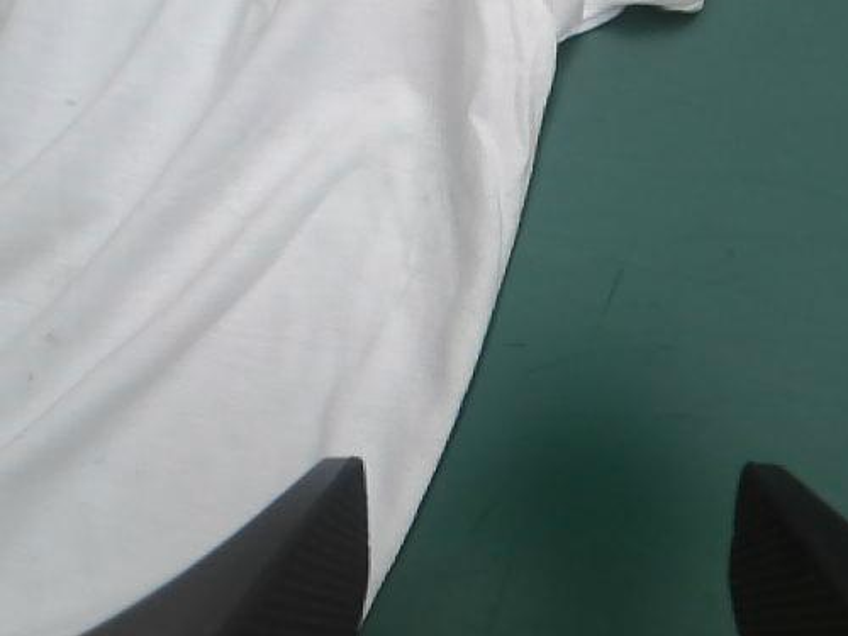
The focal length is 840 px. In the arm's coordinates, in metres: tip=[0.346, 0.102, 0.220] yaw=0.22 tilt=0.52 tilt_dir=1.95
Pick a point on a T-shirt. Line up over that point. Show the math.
T-shirt: pixel (268, 134)
Where the gripper would land: (579, 471)
Gap right in the picture ≈ -0.099 m
Gap up in the picture ≈ 0.102 m
Picture right, in the arm's axes = (cos(yaw), sin(yaw)) = (cos(0.22), sin(0.22)) = (0.976, 0.218)
Picture up, in the arm's axes = (-sin(yaw), cos(yaw)) = (-0.218, 0.976)
Move = gap right × picture right + gap up × picture up = -0.099 × (0.976, 0.218) + 0.102 × (-0.218, 0.976) = (-0.119, 0.078) m
New position = tip + move = (0.346, 0.102) + (-0.119, 0.078) = (0.227, 0.180) m
Length of the move = √((-0.119)² + 0.078²) = 0.142 m
Lined up already (within 0.02 m)? 0.142 ≥ 0.02, so no
